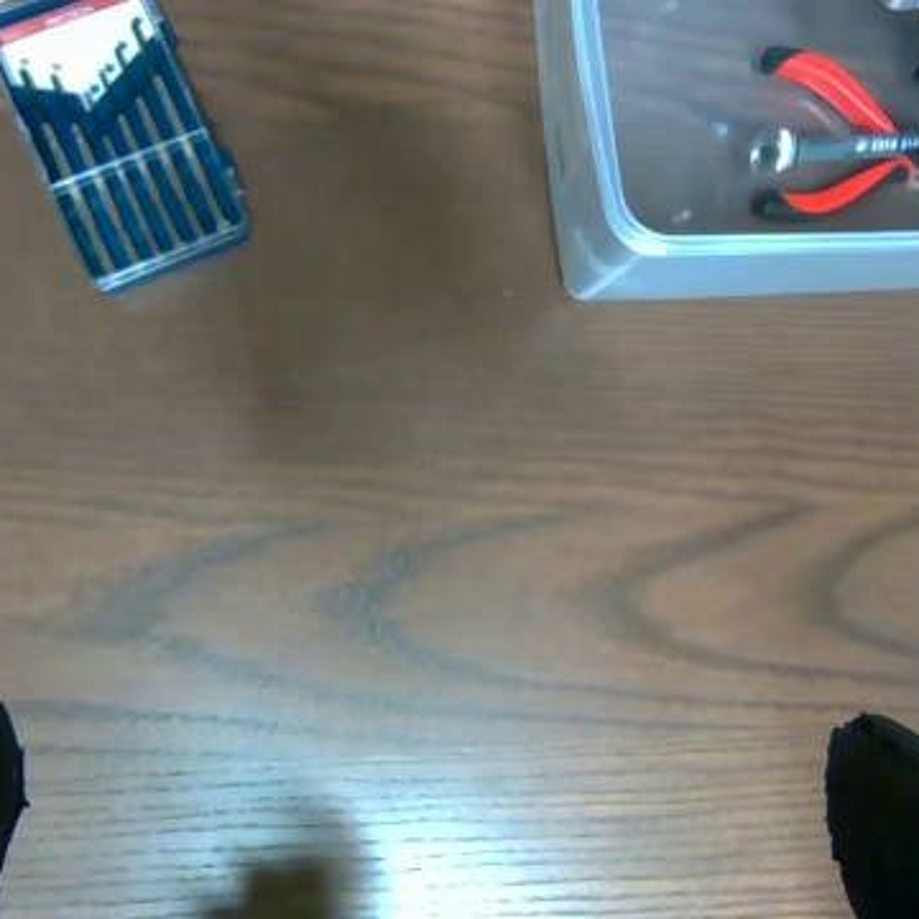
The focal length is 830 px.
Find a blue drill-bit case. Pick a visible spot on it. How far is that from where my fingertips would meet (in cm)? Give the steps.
Where the fingertips would meet: at (418, 754), depth ≈ 9.5 cm
Blue drill-bit case: at (141, 169), depth ≈ 34.5 cm
Forward = object depth - fingertip depth = 34.5 - 9.5 = 25.0 cm
Right of the fingertips ≈ -11.8 cm
Down from the fingertips ≈ -15.5 cm
Distance = √(forward² + right² + down²) = √(25.0² + (-11.8)² + (-15.5)²) = 31.7 cm
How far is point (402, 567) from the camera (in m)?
0.350
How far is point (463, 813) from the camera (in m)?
0.342
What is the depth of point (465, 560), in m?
0.353
